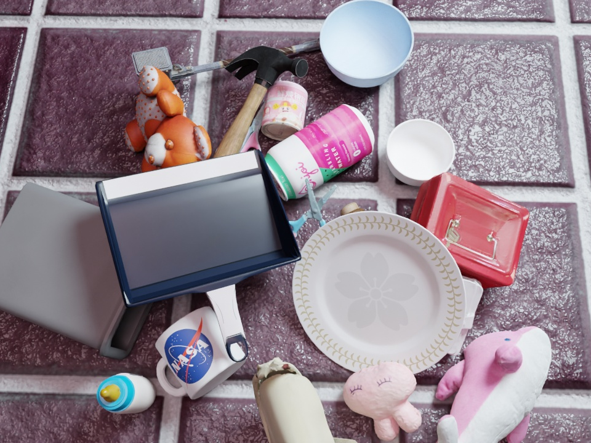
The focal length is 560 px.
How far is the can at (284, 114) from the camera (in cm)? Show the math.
Opposite edges: (281, 80), (281, 141)
Physical span parallel to the image plane: about 9.7 cm
Span in pixels = 141 - 80 = 61 px
Distance = focal length * physical span / span in pixels = 560 * 9.7 / 61 = 89.0 cm
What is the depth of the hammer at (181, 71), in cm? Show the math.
Opposite edges: (132, 59), (318, 50)
Physical span parallel to the image plane: about 30.8 cm
Span in pixels = sqrt((318 - 132)^2 + (59 - 50)^2) = 186 px
Distance = focal length * physical span / span in pixels = 560 * 30.8 / 186 = 92.7 cm
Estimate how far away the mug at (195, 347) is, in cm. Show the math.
Opposite edges: (159, 382), (220, 331)
Physical span parallel to the image plane: about 11.2 cm
Span in pixels = sqrt((220 - 159)^2 + (382 - 331)^2) = 80 px
Distance = focal length * physical span / span in pixels = 560 * 11.2 / 80 = 78.4 cm
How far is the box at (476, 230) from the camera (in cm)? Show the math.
Opposite edges: (413, 205), (519, 254)
Physical span parallel to the image plane: about 16.8 cm
Span in pixels = sqrt((519 - 413)^2 + (254 - 205)^2) = 117 px
Distance = focal length * physical span / span in pixels = 560 * 16.8 / 117 = 80.4 cm
